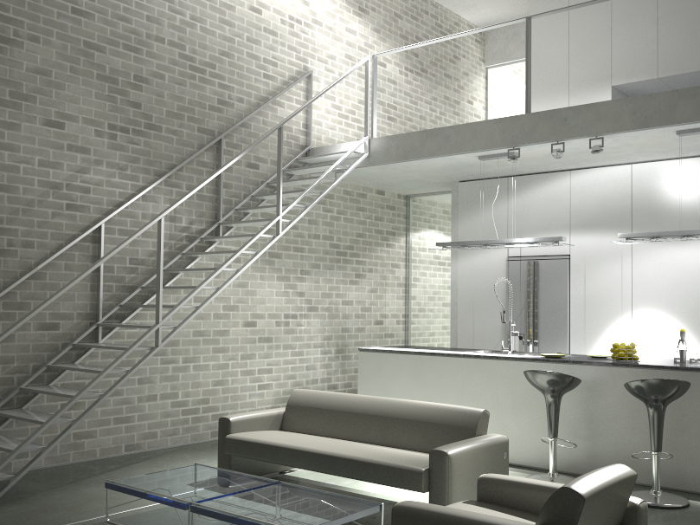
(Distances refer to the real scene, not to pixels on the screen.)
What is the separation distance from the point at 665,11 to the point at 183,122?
6.66m

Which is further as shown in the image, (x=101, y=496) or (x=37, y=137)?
(x=37, y=137)

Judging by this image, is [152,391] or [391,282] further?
[391,282]

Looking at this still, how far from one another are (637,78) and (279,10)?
495 centimetres

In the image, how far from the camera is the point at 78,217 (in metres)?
6.73

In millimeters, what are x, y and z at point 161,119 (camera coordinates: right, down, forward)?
(-1855, -1407, 7495)

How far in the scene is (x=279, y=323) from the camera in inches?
345

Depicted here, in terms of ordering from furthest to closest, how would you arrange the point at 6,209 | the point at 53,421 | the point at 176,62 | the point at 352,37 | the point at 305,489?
the point at 352,37 > the point at 176,62 > the point at 6,209 > the point at 53,421 > the point at 305,489

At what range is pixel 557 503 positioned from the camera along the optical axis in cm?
311

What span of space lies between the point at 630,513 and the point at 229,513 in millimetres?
2059

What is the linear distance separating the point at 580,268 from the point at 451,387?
2.32 meters

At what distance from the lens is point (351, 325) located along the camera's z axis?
983cm

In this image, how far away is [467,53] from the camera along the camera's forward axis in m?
12.4

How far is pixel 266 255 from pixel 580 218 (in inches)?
139

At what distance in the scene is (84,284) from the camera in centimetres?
676

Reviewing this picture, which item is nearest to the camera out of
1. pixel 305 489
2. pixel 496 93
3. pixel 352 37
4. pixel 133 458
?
pixel 305 489

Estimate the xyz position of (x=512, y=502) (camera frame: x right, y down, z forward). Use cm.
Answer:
(83, 122, 392)

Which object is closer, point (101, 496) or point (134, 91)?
point (101, 496)

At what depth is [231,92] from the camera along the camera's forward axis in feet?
27.1

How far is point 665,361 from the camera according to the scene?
673 cm

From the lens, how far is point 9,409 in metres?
6.16

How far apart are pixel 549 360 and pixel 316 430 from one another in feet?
7.18

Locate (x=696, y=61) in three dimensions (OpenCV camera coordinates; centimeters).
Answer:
(443, -256, 1007)
